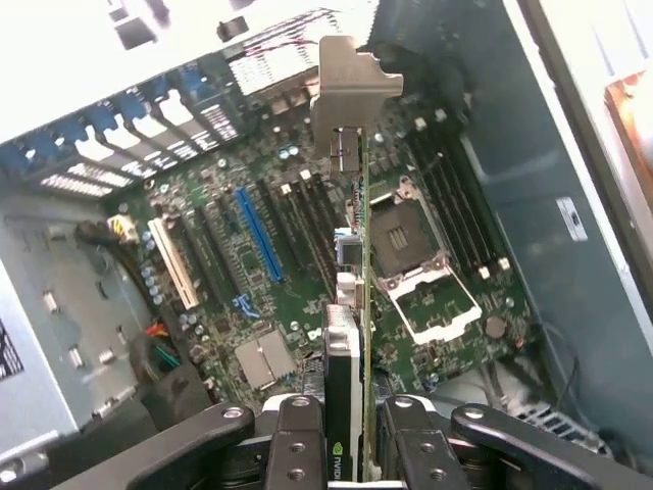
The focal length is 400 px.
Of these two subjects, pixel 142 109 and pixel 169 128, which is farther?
pixel 169 128

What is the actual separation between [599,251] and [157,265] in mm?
351

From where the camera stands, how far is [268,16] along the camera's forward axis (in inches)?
8.78

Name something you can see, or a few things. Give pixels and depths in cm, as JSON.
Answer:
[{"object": "green motherboard", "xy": [297, 306], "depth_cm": 37.5}]

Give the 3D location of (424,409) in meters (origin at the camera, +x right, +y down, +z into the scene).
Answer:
(0.025, 0.041, 0.102)

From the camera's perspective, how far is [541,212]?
30.3 centimetres

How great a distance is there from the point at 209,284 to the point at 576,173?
0.297m

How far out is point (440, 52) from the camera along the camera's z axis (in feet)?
1.105

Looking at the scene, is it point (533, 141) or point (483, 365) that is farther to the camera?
point (483, 365)

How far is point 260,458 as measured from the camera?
0.095 meters

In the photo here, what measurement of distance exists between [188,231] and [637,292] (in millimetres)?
337

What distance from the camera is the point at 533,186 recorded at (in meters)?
0.299

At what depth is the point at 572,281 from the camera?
0.298m

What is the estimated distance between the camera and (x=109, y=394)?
267 millimetres

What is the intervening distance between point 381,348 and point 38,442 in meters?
0.265

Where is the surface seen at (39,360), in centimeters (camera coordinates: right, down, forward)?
(-16.4, 6.4, 22.7)

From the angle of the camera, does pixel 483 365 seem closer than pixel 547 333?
No

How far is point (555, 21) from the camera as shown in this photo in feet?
0.746
